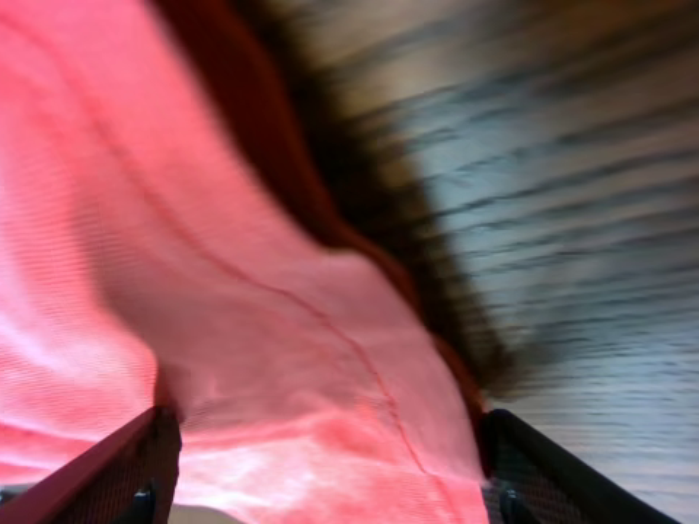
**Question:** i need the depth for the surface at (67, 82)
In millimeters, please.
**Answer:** 60 mm, roughly.

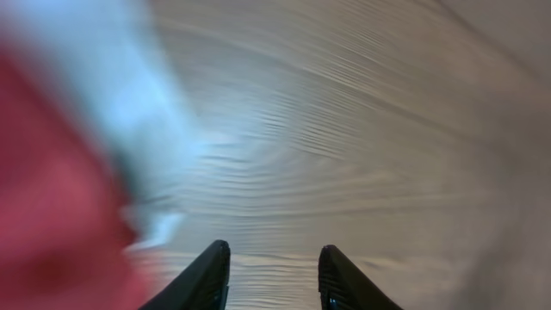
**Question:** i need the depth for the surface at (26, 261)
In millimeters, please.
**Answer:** 214 mm, roughly.

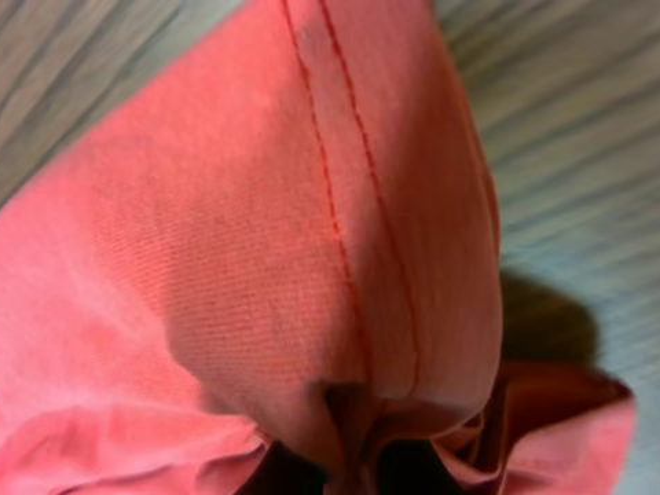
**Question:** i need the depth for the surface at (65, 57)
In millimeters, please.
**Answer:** 124 mm, roughly.

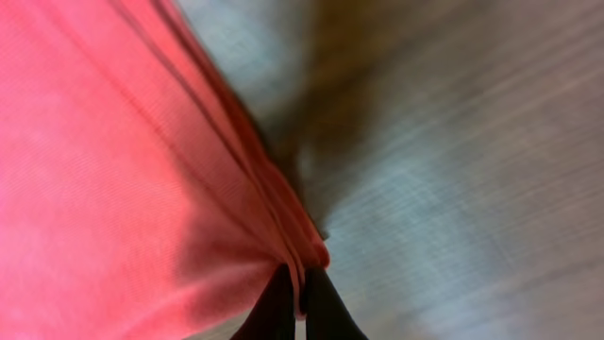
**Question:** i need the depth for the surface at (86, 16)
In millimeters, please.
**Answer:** 75 mm, roughly.

